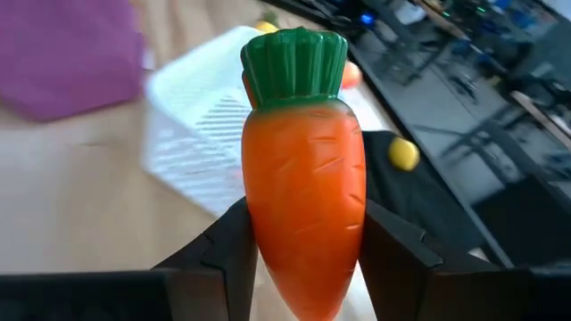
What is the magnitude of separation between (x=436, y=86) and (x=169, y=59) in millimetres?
3695

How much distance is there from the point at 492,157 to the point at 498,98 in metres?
0.81

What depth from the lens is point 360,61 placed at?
0.68 meters

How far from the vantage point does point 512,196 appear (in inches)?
97.87

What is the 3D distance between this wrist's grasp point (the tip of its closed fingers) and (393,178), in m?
0.36

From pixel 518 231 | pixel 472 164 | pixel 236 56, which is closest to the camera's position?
pixel 236 56

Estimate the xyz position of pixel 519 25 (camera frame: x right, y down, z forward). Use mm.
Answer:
(2473, -1422, 3024)

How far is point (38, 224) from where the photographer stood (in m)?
0.19

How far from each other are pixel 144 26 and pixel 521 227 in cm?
295.7

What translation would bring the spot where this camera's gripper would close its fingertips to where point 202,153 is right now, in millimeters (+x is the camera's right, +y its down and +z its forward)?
(-68, -23, 96)

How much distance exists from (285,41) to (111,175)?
216 mm

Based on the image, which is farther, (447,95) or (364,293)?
(447,95)

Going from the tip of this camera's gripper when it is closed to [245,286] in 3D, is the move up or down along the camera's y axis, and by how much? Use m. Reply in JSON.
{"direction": "down", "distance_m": 0.017}

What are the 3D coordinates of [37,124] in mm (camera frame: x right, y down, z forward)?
(-195, -28, 227)

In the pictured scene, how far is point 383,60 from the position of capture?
3769mm

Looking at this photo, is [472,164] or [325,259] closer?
[325,259]

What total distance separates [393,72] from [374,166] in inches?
140.39

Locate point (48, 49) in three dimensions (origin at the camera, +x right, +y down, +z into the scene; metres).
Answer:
(-0.206, -0.097, 0.250)

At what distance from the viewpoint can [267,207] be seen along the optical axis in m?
0.08

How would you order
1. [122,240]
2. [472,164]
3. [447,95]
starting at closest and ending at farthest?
[122,240], [472,164], [447,95]

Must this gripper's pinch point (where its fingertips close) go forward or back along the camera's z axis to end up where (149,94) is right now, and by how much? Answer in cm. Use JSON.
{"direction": "forward", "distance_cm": 8.5}

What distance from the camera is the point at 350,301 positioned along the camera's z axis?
277 mm

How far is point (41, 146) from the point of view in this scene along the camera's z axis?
8.62 inches

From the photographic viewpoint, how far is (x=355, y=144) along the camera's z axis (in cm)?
8.0

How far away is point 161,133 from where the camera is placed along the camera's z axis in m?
0.21

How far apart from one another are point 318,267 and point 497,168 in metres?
3.39

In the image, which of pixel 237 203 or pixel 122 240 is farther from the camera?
pixel 122 240
